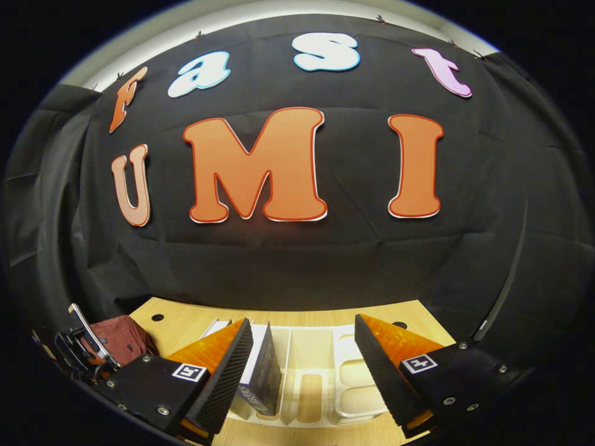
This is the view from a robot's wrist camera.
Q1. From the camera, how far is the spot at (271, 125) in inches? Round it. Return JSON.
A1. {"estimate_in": 16}

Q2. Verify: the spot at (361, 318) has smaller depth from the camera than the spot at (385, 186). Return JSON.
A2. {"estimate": true}

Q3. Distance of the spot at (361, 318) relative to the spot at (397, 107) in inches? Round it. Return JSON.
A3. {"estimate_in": 20}

